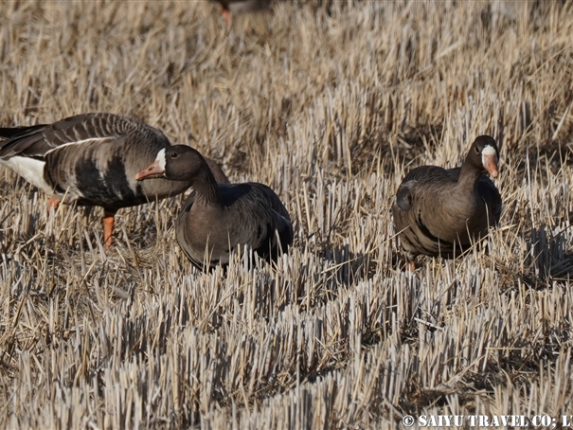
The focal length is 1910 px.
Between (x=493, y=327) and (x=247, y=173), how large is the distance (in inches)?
256

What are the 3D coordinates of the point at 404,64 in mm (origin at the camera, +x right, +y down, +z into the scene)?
(1173, -1487, 18930)

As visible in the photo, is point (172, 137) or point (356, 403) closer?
point (356, 403)

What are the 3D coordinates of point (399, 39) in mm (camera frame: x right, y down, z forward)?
(1150, -1793, 19508)

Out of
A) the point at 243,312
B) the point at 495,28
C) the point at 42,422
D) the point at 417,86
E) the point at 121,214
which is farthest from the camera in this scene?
the point at 495,28

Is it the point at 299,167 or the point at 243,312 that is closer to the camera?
the point at 243,312

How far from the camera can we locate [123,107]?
58.5 ft

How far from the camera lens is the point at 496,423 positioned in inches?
306

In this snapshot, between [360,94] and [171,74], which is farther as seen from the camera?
[171,74]

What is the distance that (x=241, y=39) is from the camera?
22.6 meters

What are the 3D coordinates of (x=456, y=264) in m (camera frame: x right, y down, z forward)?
(1.05, 0.31, 11.87)

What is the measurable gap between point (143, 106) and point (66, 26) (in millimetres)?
4215

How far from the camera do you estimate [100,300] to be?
33.8 feet

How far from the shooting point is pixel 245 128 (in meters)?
16.7

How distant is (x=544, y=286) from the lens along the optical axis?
11.7 metres

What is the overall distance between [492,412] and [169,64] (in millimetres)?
12601

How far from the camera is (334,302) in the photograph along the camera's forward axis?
32.6ft

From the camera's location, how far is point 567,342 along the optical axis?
947 cm

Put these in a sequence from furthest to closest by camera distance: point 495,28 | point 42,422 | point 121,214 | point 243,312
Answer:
point 495,28 → point 121,214 → point 243,312 → point 42,422

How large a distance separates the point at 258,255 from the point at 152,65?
871 centimetres

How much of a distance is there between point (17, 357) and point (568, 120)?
8331 mm

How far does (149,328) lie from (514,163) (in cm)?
639

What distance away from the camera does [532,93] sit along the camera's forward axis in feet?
57.9
